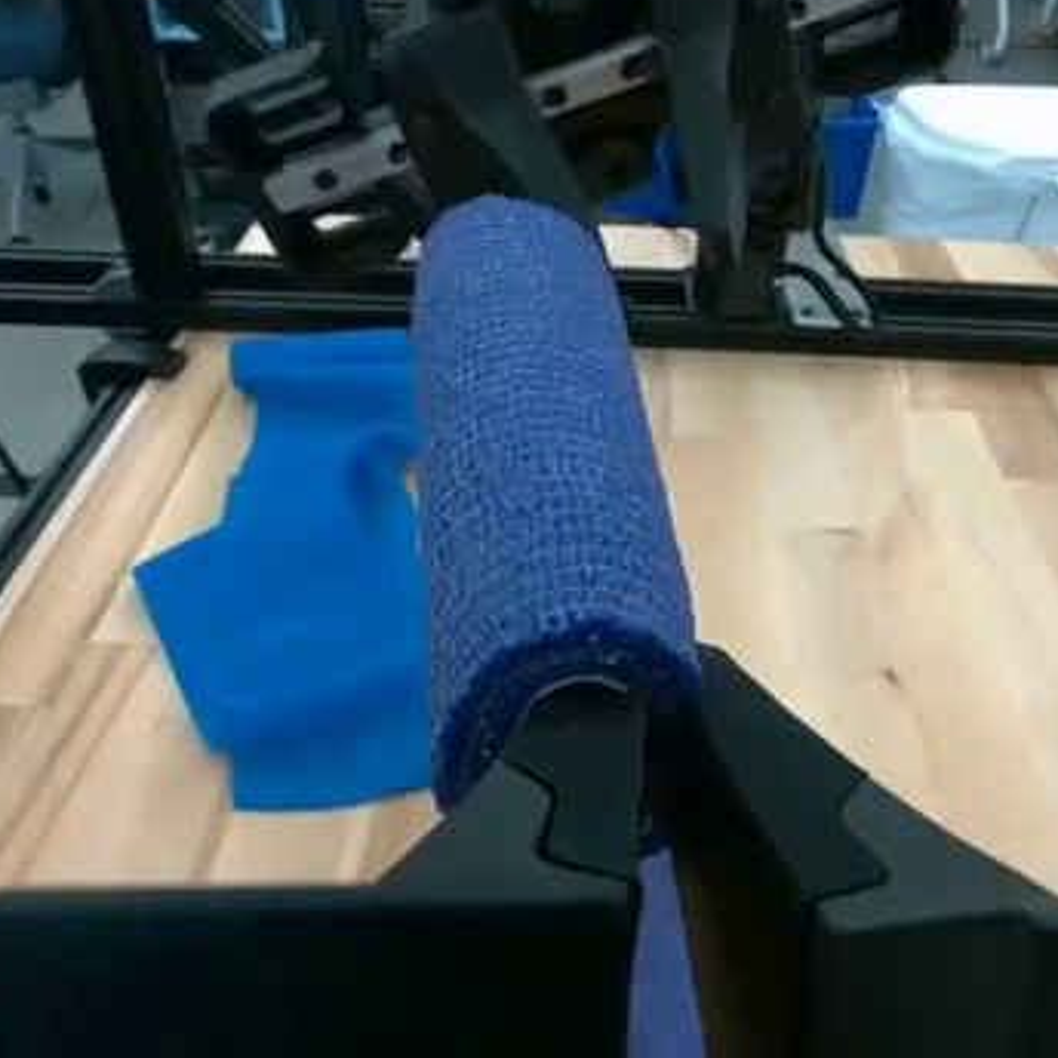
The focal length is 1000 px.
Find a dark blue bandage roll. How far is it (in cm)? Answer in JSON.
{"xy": [558, 582], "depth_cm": 9.4}
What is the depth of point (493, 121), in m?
0.214
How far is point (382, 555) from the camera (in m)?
0.460
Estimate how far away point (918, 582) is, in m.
0.467
